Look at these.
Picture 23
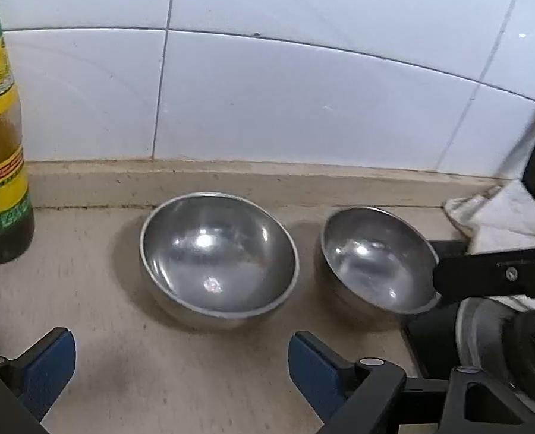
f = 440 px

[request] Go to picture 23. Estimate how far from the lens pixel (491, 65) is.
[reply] It's 424 mm away.
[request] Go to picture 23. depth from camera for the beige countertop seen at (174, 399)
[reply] Estimated at 281 mm.
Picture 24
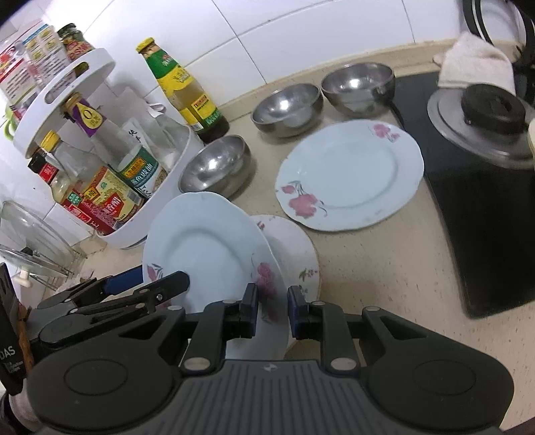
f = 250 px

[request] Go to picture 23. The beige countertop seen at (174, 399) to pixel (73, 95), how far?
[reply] roughly 245 mm
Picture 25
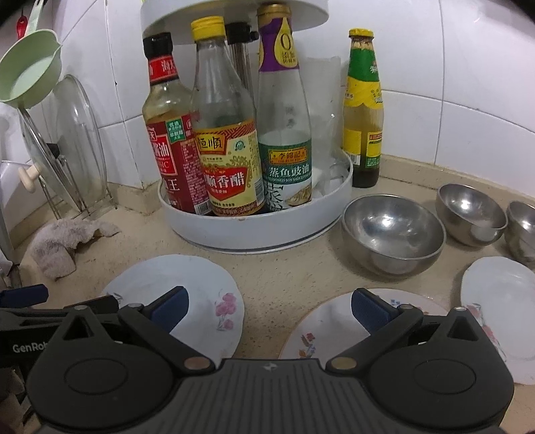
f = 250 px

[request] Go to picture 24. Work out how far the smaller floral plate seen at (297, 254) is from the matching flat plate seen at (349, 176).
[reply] That's roughly 114 mm.
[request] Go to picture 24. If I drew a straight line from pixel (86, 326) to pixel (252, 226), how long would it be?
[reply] Looks like 129 mm.
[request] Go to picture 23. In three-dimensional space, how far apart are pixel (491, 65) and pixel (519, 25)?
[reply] Roughly 59 mm.
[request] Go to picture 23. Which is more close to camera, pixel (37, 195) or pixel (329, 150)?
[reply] The closer one is pixel (37, 195).
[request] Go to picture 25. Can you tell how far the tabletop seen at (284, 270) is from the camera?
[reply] 275 mm.
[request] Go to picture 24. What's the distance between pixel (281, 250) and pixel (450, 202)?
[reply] Around 181 mm, point to point.
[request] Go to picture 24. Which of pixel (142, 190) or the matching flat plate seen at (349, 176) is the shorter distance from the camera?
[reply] The matching flat plate seen at (349, 176) is nearer the lens.
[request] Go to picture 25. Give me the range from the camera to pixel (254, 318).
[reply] Estimated at 228 mm.
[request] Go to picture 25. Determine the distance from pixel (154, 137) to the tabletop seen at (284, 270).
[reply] My estimate is 204 mm.
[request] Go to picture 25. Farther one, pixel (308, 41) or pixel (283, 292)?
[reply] The farther one is pixel (308, 41).
